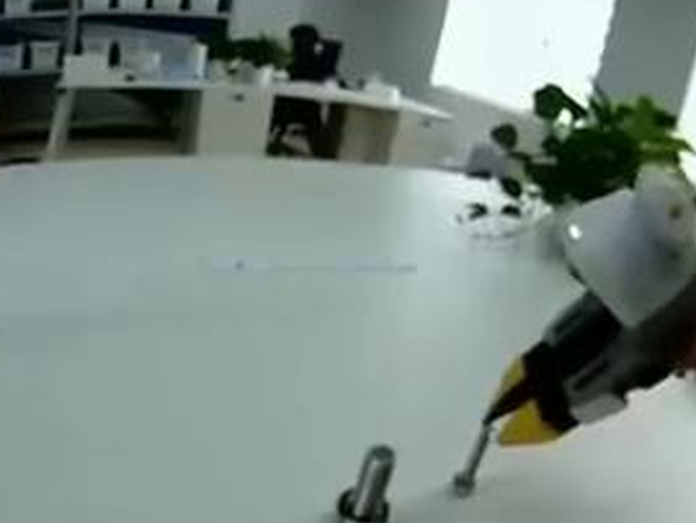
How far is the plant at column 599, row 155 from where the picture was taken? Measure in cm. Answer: The depth is 94.8 cm.
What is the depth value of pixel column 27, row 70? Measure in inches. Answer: Around 171.8 in.
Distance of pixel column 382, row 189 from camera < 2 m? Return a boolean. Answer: true
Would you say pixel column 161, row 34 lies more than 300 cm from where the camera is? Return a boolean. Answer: true
